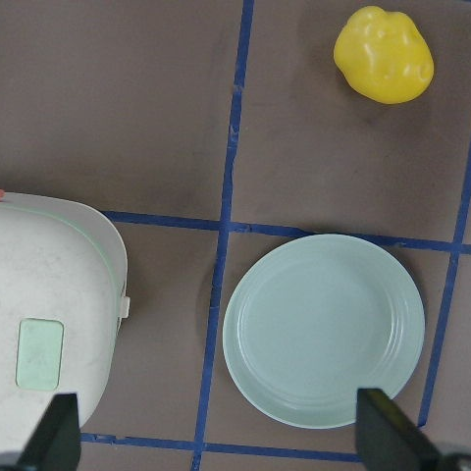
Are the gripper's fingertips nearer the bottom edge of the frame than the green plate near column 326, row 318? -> yes
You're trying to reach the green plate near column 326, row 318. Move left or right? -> right
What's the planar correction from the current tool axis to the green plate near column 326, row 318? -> right: 136 millimeters, then down: 55 millimeters
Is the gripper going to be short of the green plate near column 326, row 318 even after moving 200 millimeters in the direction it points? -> yes
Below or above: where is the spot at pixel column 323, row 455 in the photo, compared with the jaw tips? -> below
